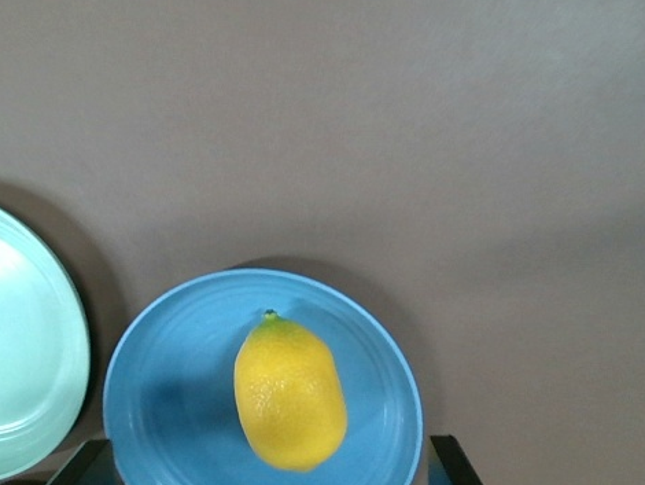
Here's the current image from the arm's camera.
the lemon camera range (mm): 271
camera-to-point at column 146, row 414 distance (mm): 327
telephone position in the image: Telephone not visible
camera range to the point at column 560, row 235 (mm): 312
spatial distance the point at column 564, row 14 to the blue plate near column 168, row 400 (mm): 322
